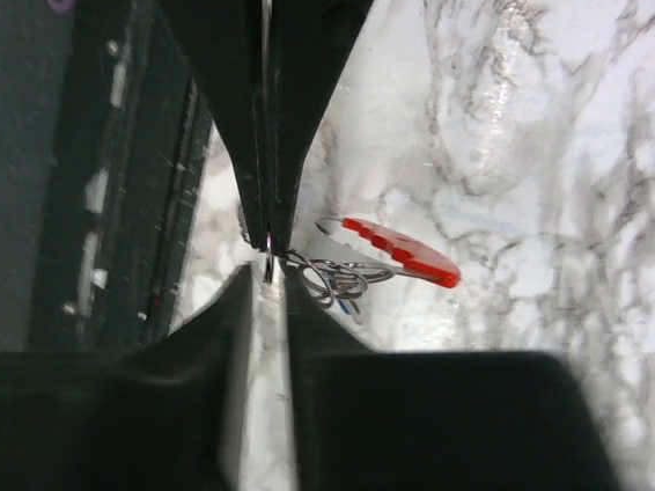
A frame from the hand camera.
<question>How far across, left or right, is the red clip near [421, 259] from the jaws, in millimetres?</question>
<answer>55 right</answer>
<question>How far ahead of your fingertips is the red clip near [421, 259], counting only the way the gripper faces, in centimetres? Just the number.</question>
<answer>1.2</answer>
